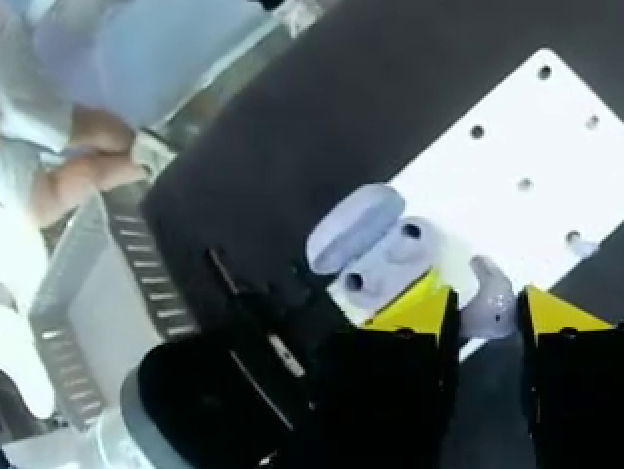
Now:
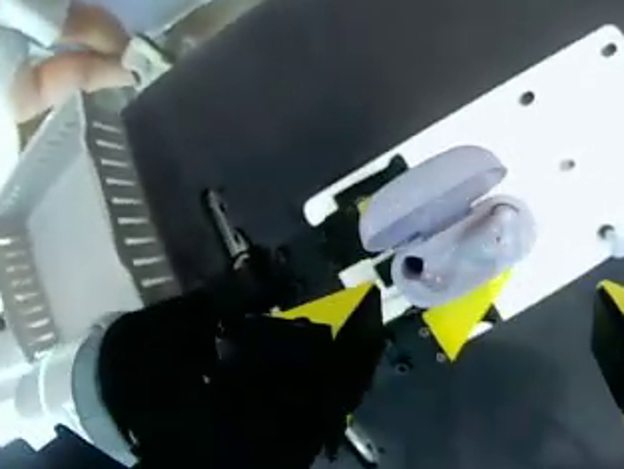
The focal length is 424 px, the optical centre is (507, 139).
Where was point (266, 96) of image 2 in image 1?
[258, 169]
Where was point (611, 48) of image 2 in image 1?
[546, 71]
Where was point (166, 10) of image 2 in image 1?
[166, 101]
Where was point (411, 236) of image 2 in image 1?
[349, 258]
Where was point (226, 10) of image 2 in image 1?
[220, 94]
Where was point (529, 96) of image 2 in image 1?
[479, 129]
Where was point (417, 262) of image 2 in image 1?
[357, 277]
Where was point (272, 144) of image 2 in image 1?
[270, 209]
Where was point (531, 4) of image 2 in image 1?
[470, 45]
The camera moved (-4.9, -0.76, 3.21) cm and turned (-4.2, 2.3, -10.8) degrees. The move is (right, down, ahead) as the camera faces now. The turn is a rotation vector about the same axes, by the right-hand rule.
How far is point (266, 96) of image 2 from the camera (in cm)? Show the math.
Same point in image 1: (258, 169)
Lens distortion: too large to triangulate
Depth by eye ≈ 32.0 cm
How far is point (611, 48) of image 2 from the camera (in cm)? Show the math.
Same point in image 1: (546, 71)
Lens distortion: small
Corrected for the turn = (546, 71) rotated by (4.2, -2.3, 10.8) degrees = (545, 46)
Shift in x = 545 - 611 = -66 px
Pixels from centre = 545 - 507 = 38 px
Depth = (focal length × move right - pixels from centre × move ahead) / shift = (424 × (-4.9) - 38 × 3.21) / (-66) = (-2077.6 - 121.98) / (-66) = -2199.58 / (-66) = 33.3 cm
